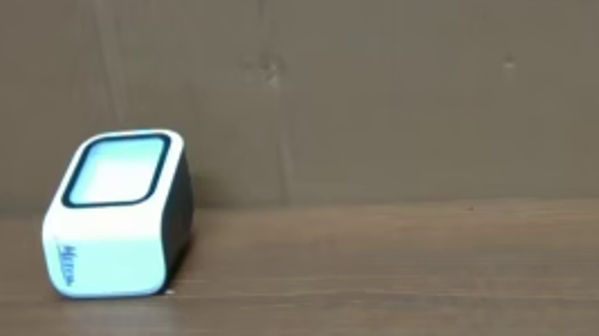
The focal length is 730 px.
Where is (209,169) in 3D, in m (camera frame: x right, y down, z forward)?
(-0.079, 0.002, 0.660)

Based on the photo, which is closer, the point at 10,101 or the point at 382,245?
the point at 382,245

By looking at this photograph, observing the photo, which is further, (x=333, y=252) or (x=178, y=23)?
(x=178, y=23)

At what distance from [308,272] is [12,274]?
245 mm

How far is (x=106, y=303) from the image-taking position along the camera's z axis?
52.8cm

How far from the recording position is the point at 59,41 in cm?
64.9

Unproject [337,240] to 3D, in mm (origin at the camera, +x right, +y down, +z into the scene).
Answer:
(31, 59, 576)

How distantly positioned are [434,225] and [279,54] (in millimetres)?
188

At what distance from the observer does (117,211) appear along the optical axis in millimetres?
519

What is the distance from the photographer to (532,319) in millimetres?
439

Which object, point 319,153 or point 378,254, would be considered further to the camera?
point 319,153

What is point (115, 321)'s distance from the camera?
1.647 feet

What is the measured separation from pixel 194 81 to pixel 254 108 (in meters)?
0.056

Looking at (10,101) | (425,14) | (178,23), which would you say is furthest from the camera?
(10,101)

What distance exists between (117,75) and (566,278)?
0.407 meters

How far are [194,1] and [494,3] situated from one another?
238 mm

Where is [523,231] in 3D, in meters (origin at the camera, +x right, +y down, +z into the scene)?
(0.173, 0.049, 0.549)

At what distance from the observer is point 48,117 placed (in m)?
0.680

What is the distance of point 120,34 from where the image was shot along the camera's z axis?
0.634 meters

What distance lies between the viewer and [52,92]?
0.669 m

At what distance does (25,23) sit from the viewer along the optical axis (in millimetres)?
651

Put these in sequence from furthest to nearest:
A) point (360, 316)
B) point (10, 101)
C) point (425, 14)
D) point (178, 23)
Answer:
point (10, 101) > point (178, 23) > point (425, 14) > point (360, 316)

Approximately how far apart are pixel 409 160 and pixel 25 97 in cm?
34.9
